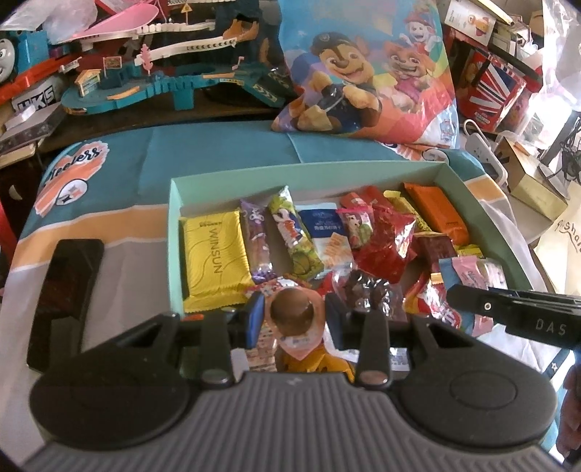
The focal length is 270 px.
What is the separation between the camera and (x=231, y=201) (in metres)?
0.300

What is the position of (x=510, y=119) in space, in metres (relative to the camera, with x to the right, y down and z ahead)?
(0.723, -0.380, 0.620)

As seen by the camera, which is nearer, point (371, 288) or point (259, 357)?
point (259, 357)

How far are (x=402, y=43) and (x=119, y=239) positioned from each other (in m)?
0.635

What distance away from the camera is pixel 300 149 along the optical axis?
0.411 m

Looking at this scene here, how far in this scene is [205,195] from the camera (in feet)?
0.933

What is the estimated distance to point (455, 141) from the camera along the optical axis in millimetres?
461

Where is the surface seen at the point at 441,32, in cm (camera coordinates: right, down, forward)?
(35.5, -48.3, 44.0)

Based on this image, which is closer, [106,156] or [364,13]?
[106,156]

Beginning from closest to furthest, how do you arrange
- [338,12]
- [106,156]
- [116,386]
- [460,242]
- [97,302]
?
[116,386], [97,302], [460,242], [106,156], [338,12]

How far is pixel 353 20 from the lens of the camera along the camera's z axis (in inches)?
16.50

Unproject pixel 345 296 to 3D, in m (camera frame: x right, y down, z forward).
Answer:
(0.046, 0.056, 0.231)

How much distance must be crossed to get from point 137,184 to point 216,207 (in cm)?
13.1

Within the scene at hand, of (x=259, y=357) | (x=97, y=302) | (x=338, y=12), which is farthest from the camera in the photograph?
(x=338, y=12)

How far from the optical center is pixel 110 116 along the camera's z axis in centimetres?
40.4

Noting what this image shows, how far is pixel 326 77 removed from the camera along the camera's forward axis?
0.392 m

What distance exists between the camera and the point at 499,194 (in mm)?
410

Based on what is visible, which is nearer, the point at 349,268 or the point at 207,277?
the point at 207,277

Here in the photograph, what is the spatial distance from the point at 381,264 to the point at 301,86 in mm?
316

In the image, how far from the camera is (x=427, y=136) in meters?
0.444

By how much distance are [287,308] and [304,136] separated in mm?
353

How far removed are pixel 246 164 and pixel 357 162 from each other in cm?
15.5

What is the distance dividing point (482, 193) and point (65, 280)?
2.169ft
